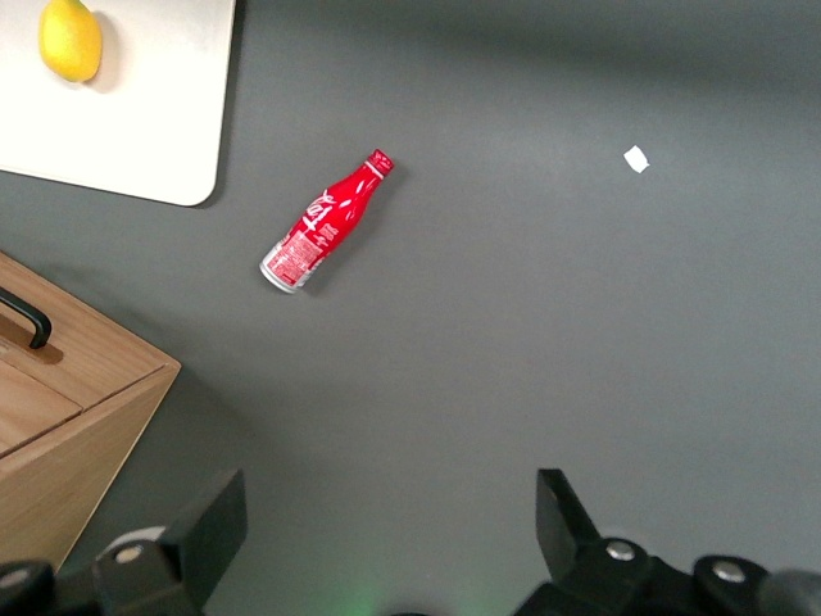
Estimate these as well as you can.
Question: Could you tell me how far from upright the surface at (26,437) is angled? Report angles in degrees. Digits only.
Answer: 1

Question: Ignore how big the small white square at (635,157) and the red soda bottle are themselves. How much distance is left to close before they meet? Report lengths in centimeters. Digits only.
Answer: 26.8

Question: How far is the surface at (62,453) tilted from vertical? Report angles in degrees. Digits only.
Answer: 1

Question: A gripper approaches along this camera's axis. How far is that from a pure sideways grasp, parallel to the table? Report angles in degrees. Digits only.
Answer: 79

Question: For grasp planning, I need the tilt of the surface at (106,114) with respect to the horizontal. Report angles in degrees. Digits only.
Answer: 0

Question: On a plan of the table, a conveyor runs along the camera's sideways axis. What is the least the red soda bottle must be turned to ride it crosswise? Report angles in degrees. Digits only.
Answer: 41

